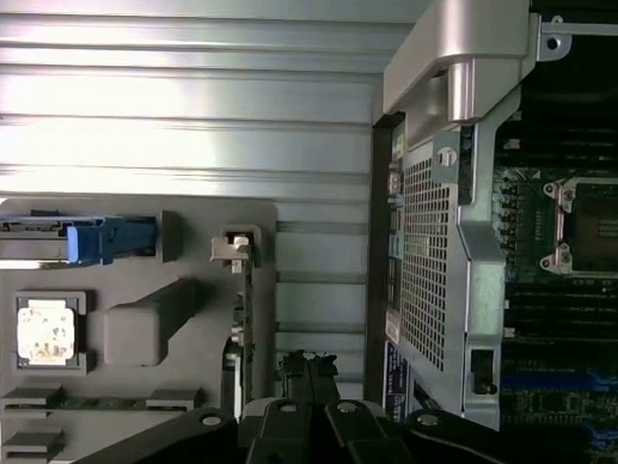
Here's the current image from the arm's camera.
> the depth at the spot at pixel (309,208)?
Approximately 373 millimeters.
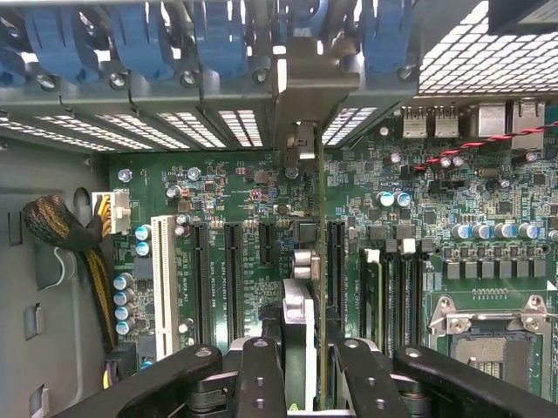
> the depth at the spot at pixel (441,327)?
Approximately 209 millimeters.
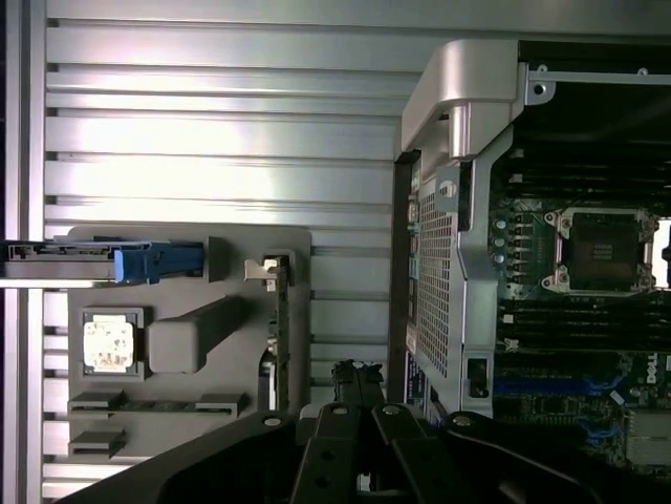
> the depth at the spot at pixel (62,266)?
Approximately 220 millimeters.
